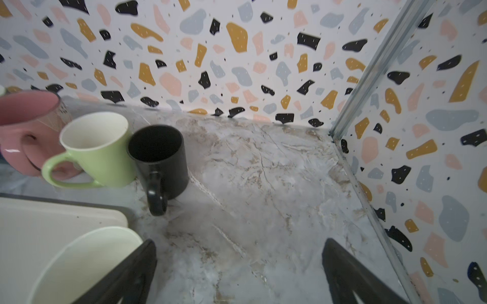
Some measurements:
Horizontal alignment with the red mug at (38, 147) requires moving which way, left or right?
Left
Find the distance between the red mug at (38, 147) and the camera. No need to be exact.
Approximately 0.24 meters
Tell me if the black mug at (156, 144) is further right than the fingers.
No
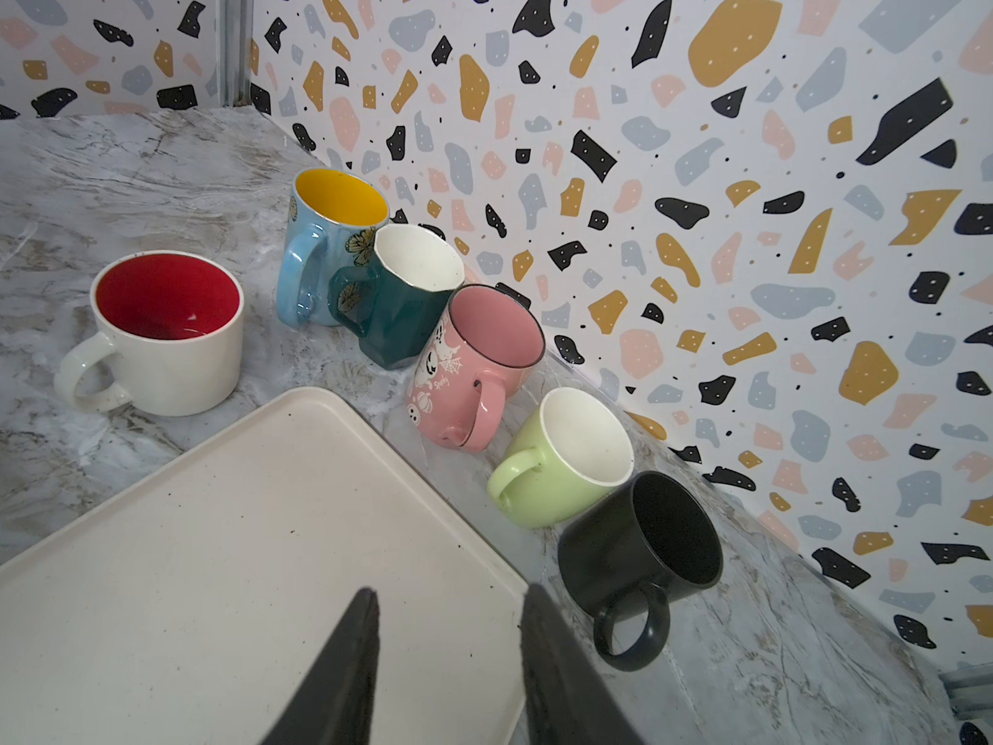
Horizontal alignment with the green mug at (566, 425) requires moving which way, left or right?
Right
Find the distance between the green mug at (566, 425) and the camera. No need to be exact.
Approximately 0.35 meters
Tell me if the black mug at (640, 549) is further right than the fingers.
Yes
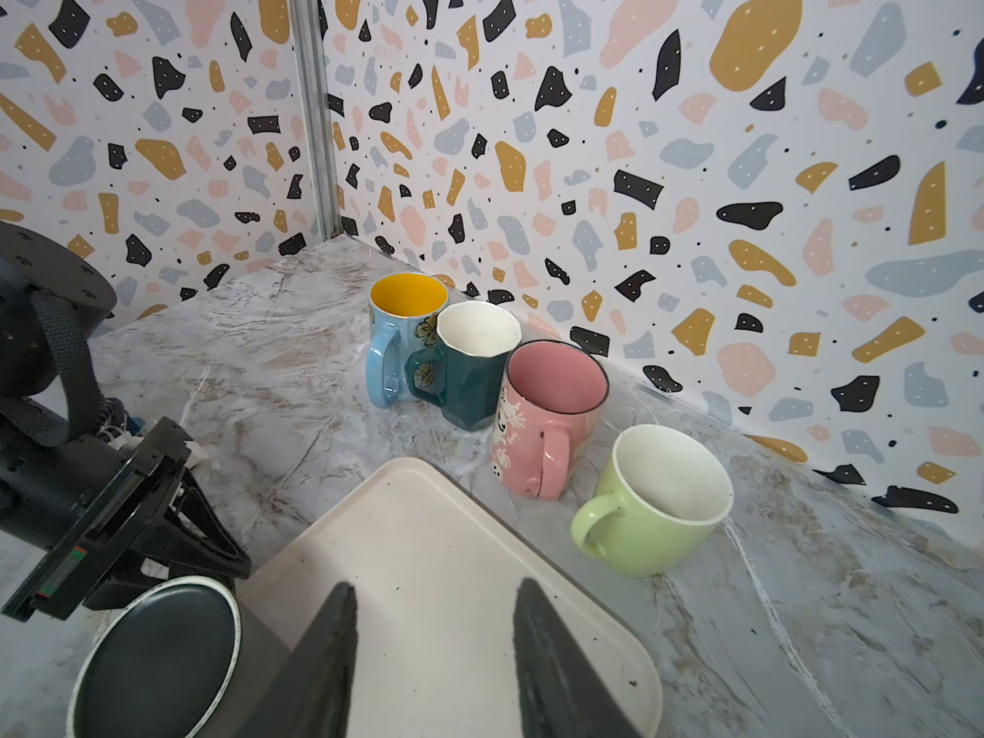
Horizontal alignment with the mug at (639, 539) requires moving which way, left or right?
Right
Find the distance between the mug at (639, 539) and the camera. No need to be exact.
Approximately 0.30 meters
